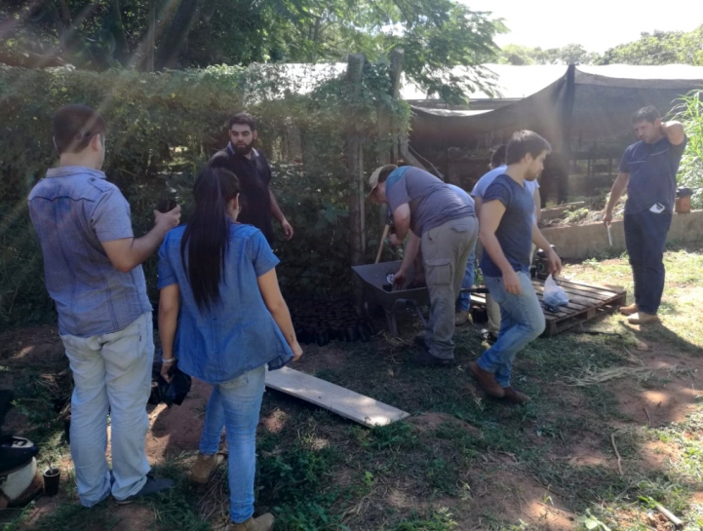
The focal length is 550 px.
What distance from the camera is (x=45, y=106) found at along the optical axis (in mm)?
5586

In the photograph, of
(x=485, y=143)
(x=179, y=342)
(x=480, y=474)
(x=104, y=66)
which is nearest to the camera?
(x=179, y=342)

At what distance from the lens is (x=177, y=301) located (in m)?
2.56

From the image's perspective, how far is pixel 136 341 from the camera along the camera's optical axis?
2637 millimetres

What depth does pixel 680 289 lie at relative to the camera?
6.52 meters

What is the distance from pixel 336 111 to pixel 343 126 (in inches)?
6.9

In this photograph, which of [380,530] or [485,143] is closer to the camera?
[380,530]

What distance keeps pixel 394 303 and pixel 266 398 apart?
141cm

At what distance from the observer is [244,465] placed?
8.14ft

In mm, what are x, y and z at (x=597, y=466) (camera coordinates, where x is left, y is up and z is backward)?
(-1439, -1176, -3240)

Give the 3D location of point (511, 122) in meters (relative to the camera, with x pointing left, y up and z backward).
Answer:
(-3.03, 2.72, -10.50)

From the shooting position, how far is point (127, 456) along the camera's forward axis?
2729 millimetres

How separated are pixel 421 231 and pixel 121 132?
3.42 m

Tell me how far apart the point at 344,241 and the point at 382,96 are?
5.13 ft

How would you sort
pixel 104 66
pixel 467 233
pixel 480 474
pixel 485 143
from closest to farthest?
pixel 480 474, pixel 467 233, pixel 104 66, pixel 485 143

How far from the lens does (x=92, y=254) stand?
2484 millimetres

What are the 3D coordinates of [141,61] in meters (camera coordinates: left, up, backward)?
(3.77, 3.66, -9.95)

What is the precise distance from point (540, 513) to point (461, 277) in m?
2.17

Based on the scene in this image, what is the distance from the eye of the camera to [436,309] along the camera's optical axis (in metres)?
4.47

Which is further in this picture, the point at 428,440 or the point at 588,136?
the point at 588,136

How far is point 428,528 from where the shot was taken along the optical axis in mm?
2660

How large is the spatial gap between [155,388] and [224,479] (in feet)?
2.71

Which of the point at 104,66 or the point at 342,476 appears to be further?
the point at 104,66
